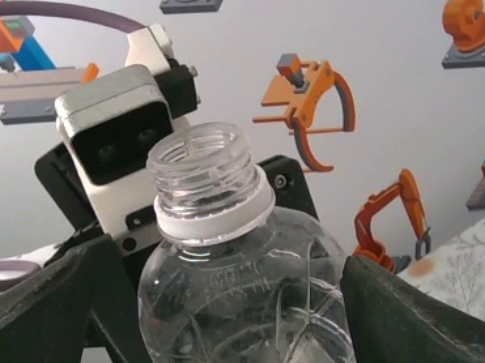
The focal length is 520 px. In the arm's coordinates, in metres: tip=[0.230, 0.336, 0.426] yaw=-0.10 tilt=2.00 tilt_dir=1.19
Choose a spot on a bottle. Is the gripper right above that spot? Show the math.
Bottle: at (247, 320)
Going straight down, the gripper lands at: (217, 265)
Error right in the picture ≈ 0.001 m
Error up in the picture ≈ -0.011 m
Picture right, in the arm's axes = (cos(yaw), sin(yaw)) = (cos(-0.10), sin(-0.10)) = (0.995, -0.100)
Picture up, in the arm's axes = (-sin(yaw), cos(yaw)) = (0.100, 0.995)
Move = error right · picture right + error up · picture up = 0.001 · (0.995, -0.100) + (-0.011) · (0.100, 0.995) = (0.000, -0.011) m
Target = tip + move = (0.230, 0.336) + (0.000, -0.011) = (0.230, 0.325) m
Length of the move = √(0.000² + (-0.011)²) = 0.011 m
Lined up (within 0.02 m)? 0.011 < 0.02, so yes
